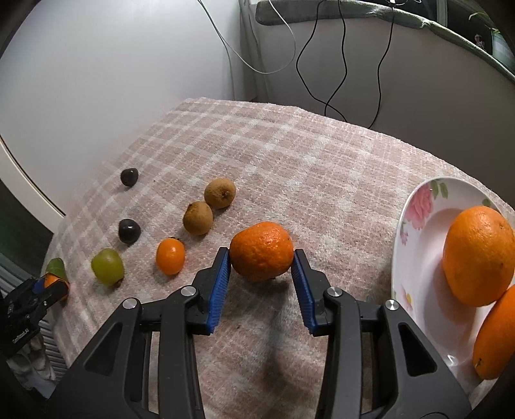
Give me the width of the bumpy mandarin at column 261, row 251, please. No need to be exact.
~4 centimeters
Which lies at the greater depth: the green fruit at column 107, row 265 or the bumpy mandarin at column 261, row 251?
the green fruit
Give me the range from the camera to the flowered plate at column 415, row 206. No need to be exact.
~11 centimeters
